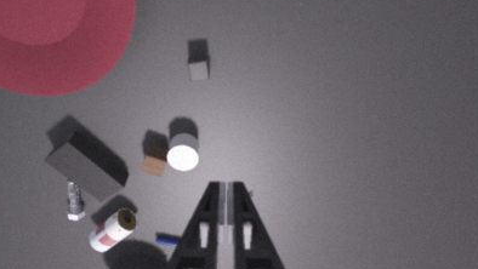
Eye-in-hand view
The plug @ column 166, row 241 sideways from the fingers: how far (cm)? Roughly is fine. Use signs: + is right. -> -9
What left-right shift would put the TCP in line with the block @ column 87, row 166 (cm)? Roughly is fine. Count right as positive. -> -15
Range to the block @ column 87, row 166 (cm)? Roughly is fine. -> 31
